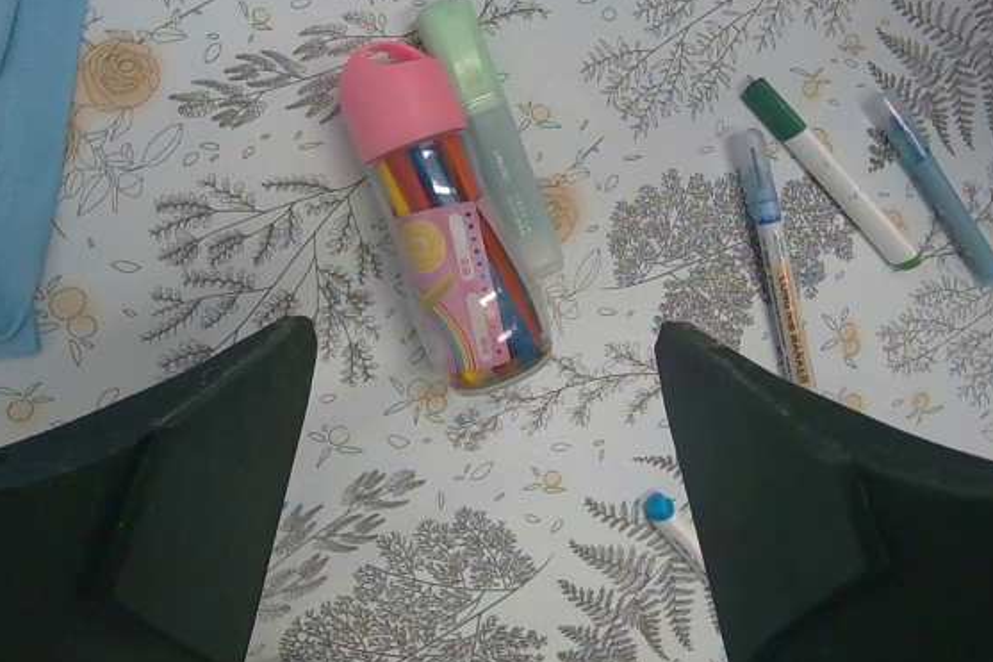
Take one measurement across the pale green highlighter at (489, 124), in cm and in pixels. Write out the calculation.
True span ≈ 11.7 cm
Edges: (438, 2), (552, 273)
Apparent span = √((552 − 438)² + (273 − 2)²) = 294 px
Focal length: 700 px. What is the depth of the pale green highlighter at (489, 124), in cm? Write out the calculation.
Distance from the camera = focal length × true span ÷ apparent span = 700 × 11.7 ÷ 294 = 27.9 cm
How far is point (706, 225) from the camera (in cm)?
32.2
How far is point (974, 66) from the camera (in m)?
0.357
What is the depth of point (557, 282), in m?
0.306
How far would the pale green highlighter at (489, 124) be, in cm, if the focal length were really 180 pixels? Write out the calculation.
Distance from the camera = focal length × true span ÷ apparent span = 180 × 11.7 ÷ 294 = 7.2 cm
